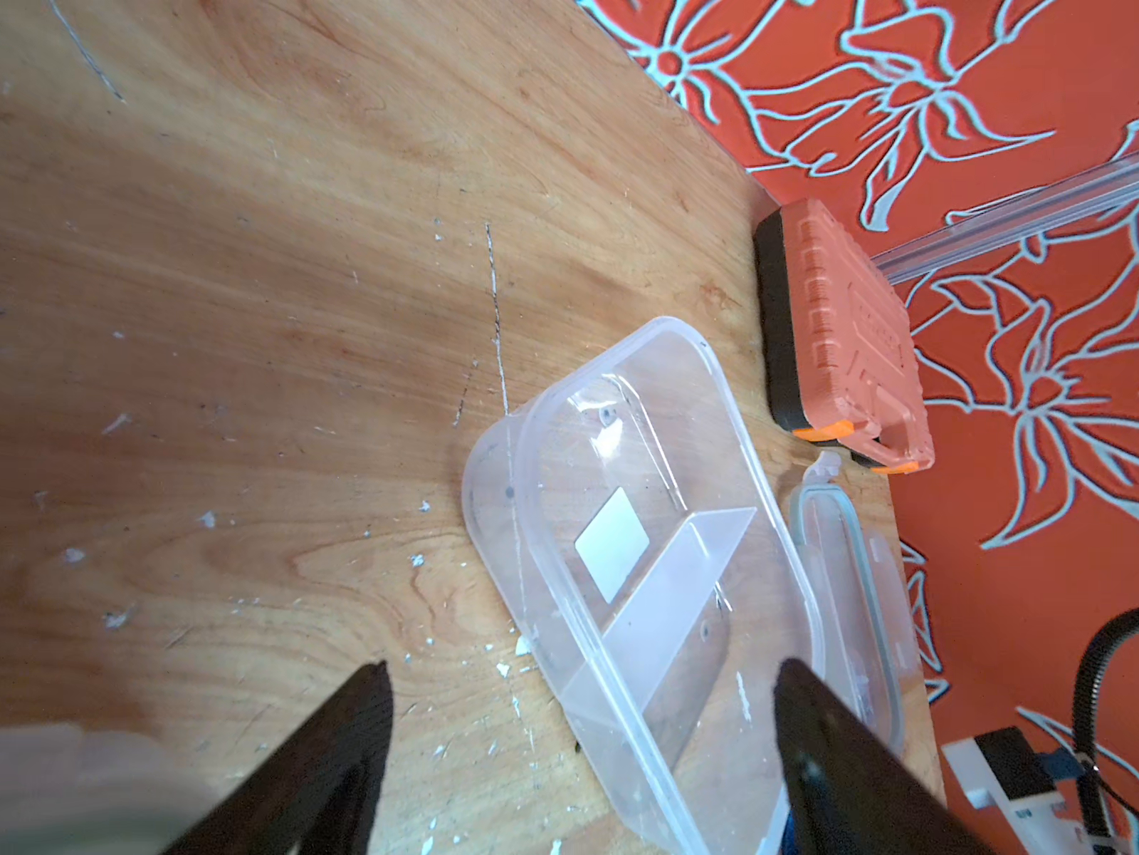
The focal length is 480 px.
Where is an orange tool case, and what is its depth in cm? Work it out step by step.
Location: (842, 372)
Edges: (808, 199), (858, 461)
Size in pixels = √((858 - 808)² + (461 - 199)²) = 267 px
Real size ≈ 21.8 cm
Depth = focal length · real size / size in pixels = 480 · 21.8 / 267 = 39.2 cm
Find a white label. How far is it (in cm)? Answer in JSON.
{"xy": [614, 541], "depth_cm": 24.5}
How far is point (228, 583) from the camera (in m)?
0.137
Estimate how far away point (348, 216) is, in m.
0.183
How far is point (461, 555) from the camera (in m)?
0.187
